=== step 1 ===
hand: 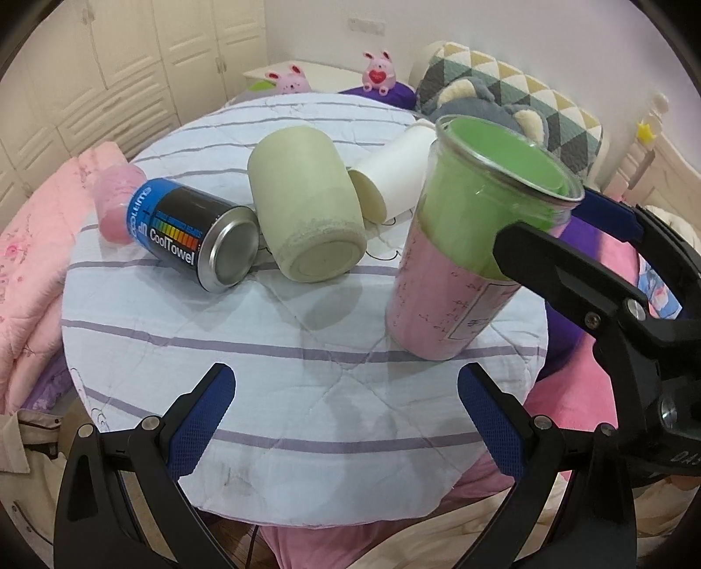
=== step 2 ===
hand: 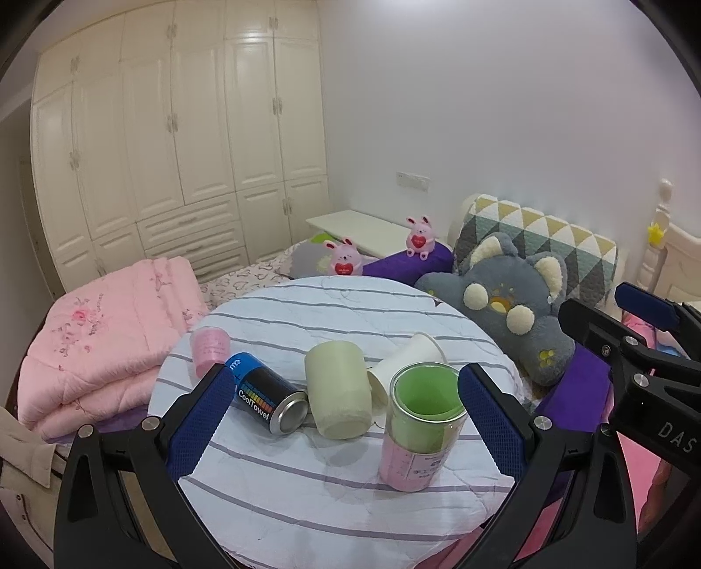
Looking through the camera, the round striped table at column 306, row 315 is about 50.1 cm away.
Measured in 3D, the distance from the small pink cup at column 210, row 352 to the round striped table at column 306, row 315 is 20.1 cm.
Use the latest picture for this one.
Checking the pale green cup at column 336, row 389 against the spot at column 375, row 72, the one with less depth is the pale green cup at column 336, row 389.
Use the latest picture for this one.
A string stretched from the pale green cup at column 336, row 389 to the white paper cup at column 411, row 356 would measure 10.4 cm.
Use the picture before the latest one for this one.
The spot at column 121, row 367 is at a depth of 15.2 cm.
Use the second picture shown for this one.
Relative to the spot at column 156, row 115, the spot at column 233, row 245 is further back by 77.3 cm.
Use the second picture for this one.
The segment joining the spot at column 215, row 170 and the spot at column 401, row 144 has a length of 129.0 cm.
